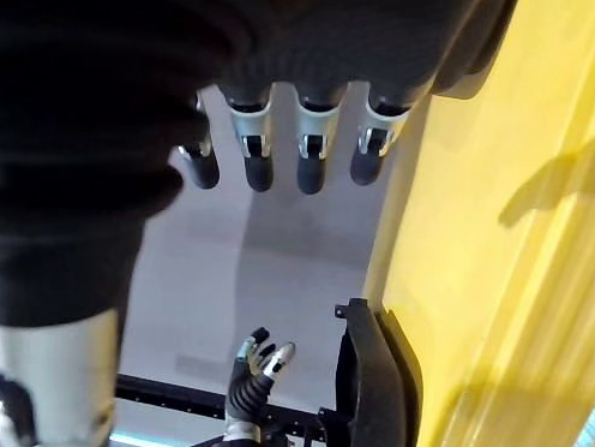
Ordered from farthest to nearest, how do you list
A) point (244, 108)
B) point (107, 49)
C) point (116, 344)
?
point (244, 108)
point (116, 344)
point (107, 49)

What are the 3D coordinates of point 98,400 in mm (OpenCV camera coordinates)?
(-42, 37, 73)

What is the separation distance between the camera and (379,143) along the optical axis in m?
0.187

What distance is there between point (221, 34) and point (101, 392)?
72mm

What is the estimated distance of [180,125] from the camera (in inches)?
2.59

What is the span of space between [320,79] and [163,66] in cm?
4.5

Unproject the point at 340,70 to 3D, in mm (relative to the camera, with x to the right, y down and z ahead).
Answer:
(9, -35, 92)

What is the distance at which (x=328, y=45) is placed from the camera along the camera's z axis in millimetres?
84

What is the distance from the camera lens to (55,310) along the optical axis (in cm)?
5.8

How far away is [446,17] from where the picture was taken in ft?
0.266

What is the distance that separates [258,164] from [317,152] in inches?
1.42

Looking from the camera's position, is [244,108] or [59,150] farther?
[244,108]

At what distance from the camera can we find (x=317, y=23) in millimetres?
79

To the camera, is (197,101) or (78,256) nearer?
(78,256)

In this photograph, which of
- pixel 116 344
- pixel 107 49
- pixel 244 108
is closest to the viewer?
pixel 107 49

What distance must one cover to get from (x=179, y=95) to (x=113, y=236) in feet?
0.085

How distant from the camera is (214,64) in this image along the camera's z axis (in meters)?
0.069

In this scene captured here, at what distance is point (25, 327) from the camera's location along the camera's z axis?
5.8cm

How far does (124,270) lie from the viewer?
6.7 centimetres

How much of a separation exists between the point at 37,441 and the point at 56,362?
0.90 inches

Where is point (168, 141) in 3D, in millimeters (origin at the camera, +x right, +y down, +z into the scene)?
(-22, -14, 64)

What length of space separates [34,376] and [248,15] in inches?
2.91

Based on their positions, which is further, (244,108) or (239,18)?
(244,108)
